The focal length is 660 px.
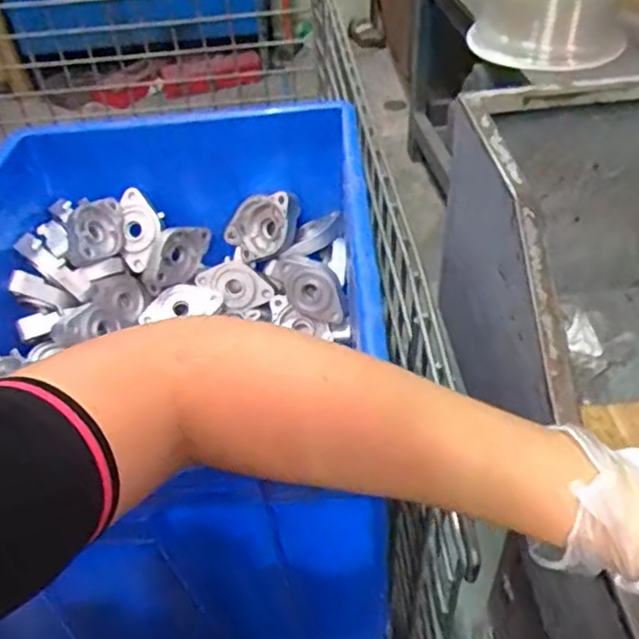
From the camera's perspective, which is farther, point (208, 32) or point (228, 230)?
point (208, 32)

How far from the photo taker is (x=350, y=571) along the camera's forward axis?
1.599ft

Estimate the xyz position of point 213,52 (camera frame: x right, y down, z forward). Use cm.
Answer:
(-18.7, -46.8, 116.3)

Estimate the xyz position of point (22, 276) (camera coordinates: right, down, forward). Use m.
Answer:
(-0.304, -0.044, 0.679)

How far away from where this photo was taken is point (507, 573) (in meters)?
0.933

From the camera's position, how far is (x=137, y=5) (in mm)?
1026

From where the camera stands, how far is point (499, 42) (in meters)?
1.379

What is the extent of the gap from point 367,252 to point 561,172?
227 mm

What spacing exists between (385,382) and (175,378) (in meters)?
0.101

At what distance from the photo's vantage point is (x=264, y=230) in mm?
818

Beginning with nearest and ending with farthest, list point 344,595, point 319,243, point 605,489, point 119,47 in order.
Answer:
point 605,489
point 344,595
point 319,243
point 119,47

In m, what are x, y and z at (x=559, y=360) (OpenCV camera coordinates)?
(0.156, 0.027, 0.433)

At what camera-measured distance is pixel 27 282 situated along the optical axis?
0.685m

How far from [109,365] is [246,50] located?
3.281ft

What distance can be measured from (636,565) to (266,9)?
106.2cm

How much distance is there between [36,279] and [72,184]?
0.170m

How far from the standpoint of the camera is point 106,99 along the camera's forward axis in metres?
1.205

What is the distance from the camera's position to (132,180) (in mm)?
814

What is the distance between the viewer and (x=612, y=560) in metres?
0.300

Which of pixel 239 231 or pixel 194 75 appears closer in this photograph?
pixel 239 231

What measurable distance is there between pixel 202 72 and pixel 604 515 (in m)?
1.100

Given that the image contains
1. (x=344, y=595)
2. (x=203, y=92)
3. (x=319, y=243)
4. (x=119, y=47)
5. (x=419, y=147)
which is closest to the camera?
(x=344, y=595)

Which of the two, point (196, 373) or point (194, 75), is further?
point (194, 75)
